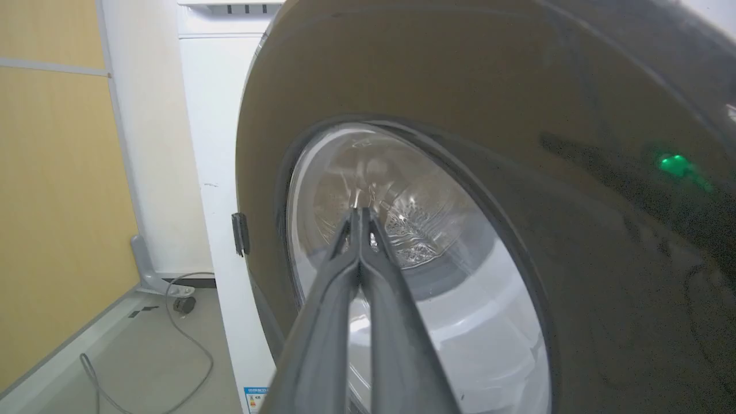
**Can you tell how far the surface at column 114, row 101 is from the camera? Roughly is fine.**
84 cm

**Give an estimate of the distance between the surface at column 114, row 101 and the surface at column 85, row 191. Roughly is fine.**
29 cm

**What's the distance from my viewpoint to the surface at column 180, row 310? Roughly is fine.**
92 cm

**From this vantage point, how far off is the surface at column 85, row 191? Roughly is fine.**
76 cm

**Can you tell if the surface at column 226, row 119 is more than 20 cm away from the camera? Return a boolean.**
True

